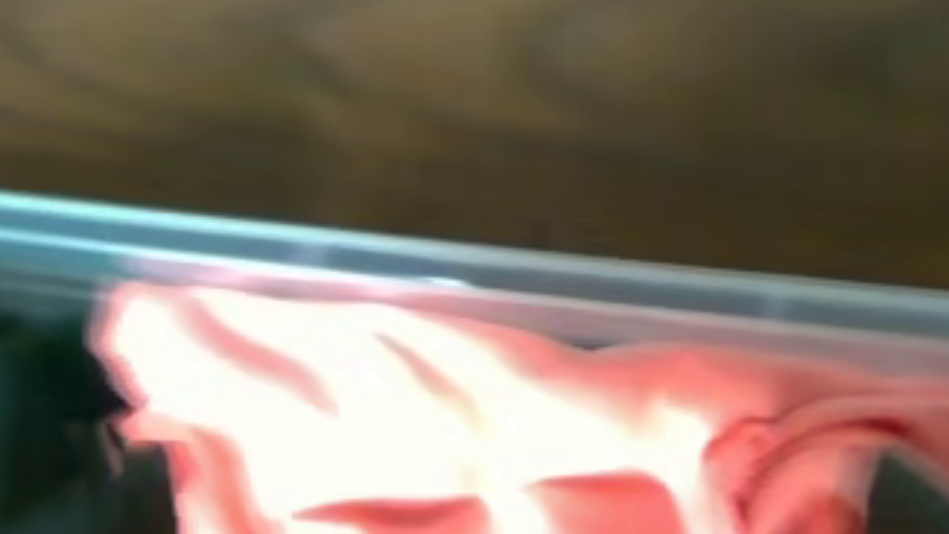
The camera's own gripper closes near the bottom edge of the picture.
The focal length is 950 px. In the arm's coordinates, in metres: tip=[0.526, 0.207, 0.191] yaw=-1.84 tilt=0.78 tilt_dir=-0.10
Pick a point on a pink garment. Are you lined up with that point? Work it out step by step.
Pink garment: pixel (465, 526)
Where the gripper would land if it went straight down: (586, 515)
Offset right in the image ≈ -0.021 m
Offset up in the image ≈ -0.002 m
Image right, in the arm's axes = (cos(yaw), sin(yaw)) = (cos(-1.84), sin(-1.84)) = (-0.266, -0.964)
Image up, in the arm's axes = (-sin(yaw), cos(yaw)) = (0.964, -0.266)
Move = offset right × image right + offset up × image up = -0.021 × (-0.266, -0.964) + (-0.002) × (0.964, -0.266) = (0.004, 0.021) m
Goal = tip + move = (0.526, 0.207) + (0.004, 0.021) = (0.530, 0.228) m
Distance to move = √(0.004² + 0.021²) = 0.021 m
Lined up (within 0.02 m)? 0.021 ≥ 0.02, so no
